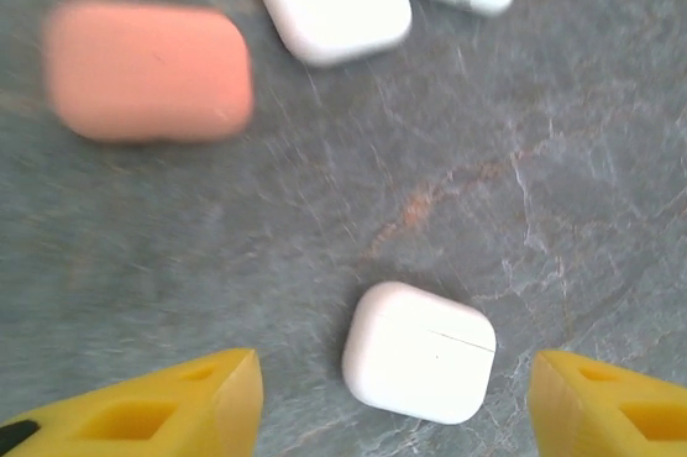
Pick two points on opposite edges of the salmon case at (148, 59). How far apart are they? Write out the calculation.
Physical span: about 4.4 cm
Edge pixels: (148, 3), (148, 140)
Span in the image = 140 - 3 = 137 px
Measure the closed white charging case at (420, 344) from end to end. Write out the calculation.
Physical span: about 4.4 cm
Edge pixels: (403, 414), (433, 294)
Span in the image = sqrt((433 - 403)^2 + (414 - 294)^2) = 124 px
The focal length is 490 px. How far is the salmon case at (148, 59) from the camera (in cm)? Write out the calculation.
Distance from the camera = focal length * physical span / span in the image = 490 * 4.4 / 137 = 15.7 cm
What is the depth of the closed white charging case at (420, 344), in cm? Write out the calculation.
Distance from the camera = focal length * physical span / span in the image = 490 * 4.4 / 124 = 17.4 cm
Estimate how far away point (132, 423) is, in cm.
7.1
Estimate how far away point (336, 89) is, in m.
0.201
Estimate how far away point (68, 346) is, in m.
0.144
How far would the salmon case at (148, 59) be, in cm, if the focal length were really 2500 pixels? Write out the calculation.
Distance from the camera = focal length * physical span / span in the image = 2500 * 4.4 / 137 = 80.3 cm
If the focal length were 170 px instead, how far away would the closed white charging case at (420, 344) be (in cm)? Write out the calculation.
Distance from the camera = focal length * physical span / span in the image = 170 * 4.4 / 124 = 6.0 cm
